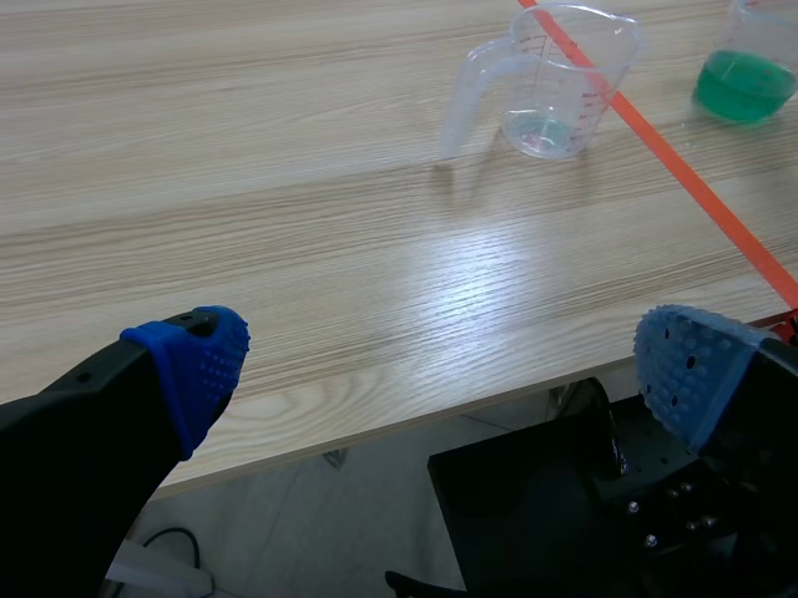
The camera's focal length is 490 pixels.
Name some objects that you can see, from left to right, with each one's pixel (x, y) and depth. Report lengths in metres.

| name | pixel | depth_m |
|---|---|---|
| clear plastic measuring cup | [562, 66] | 0.321 |
| red tape strip | [751, 247] | 0.352 |
| cup with green liquid | [752, 71] | 0.401 |

